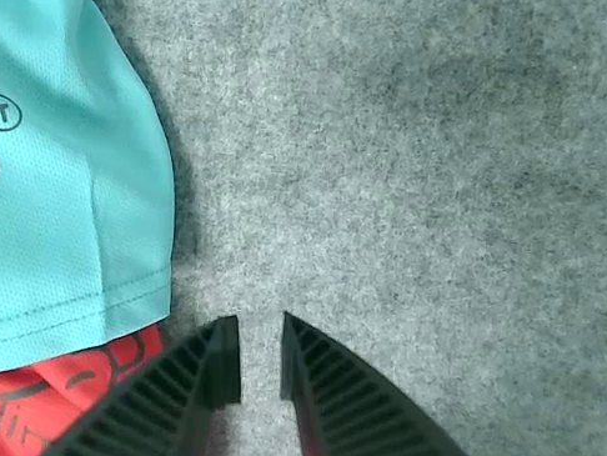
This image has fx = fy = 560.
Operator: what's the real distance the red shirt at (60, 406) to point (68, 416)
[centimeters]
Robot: 0.5 cm
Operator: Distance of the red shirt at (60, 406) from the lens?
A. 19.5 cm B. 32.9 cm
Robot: A. 19.5 cm
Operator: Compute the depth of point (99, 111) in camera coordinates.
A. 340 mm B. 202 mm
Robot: B. 202 mm
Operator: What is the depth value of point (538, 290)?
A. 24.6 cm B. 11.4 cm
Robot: A. 24.6 cm
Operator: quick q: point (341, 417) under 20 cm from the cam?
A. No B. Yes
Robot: B. Yes
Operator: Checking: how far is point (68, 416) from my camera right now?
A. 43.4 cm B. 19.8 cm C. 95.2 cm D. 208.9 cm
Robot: B. 19.8 cm
